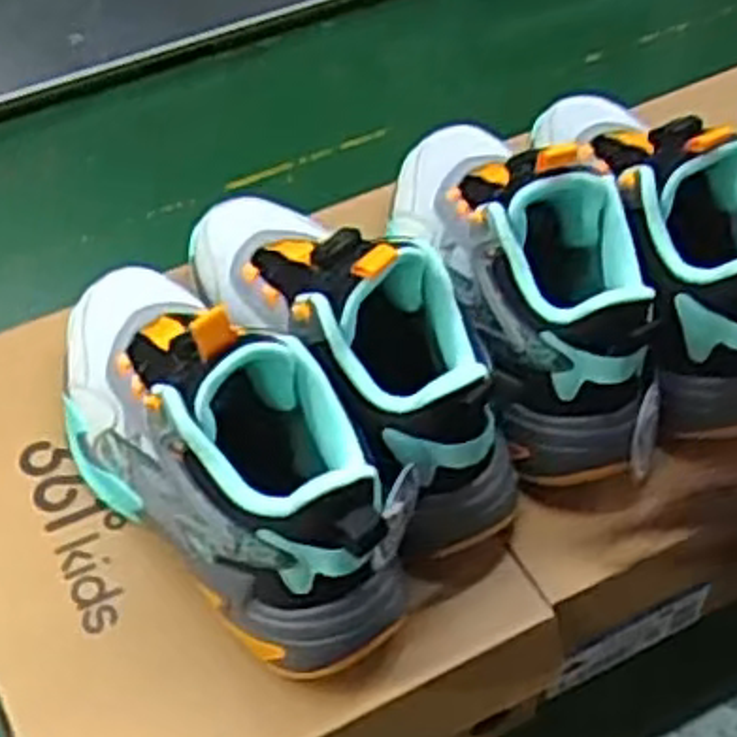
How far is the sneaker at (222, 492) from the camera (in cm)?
52.4
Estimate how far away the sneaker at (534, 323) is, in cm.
59.0
